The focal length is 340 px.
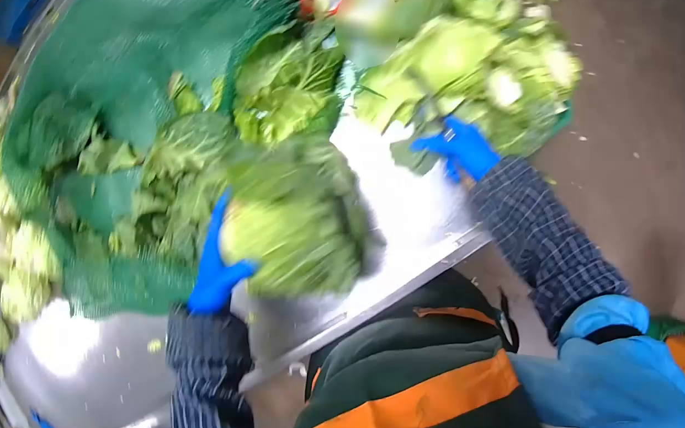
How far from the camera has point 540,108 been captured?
0.44 metres

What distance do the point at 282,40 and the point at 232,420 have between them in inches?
21.44

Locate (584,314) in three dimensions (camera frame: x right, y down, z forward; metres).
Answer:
(0.221, 0.095, 0.247)

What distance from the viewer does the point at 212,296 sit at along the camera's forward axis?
1.255 feet

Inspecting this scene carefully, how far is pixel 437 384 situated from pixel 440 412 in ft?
0.11

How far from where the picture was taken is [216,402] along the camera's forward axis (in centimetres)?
33.9

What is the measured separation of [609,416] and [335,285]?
1.124 ft

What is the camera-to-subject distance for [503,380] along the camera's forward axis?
0.20 meters

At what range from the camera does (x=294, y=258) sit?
1.216 feet

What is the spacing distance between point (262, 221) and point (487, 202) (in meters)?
0.27

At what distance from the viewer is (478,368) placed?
22.7 cm

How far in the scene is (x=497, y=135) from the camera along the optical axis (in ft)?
1.57

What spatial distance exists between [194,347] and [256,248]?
0.477 feet

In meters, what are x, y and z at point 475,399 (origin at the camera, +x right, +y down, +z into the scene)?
(0.087, 0.129, 0.195)

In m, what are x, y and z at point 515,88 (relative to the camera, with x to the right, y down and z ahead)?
(0.265, -0.203, 0.460)

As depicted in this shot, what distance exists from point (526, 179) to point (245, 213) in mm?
340

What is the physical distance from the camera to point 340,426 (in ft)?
0.74

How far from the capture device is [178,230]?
50.6 centimetres
